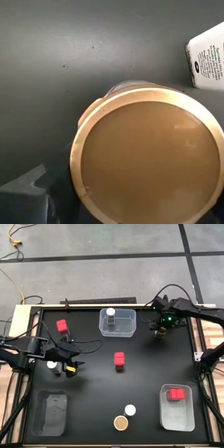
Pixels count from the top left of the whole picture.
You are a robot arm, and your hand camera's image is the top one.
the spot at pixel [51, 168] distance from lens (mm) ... 71
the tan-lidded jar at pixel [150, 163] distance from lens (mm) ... 77
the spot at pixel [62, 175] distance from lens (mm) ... 72
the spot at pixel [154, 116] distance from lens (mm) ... 74
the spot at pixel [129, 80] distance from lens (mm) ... 170
